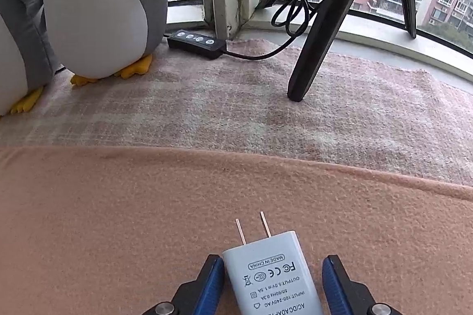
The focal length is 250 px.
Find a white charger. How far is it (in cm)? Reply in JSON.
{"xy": [277, 294], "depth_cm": 10.2}
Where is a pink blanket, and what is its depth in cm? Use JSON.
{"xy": [107, 222], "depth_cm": 13.3}
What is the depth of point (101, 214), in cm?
13.5
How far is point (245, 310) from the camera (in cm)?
9.9
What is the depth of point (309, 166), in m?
0.16
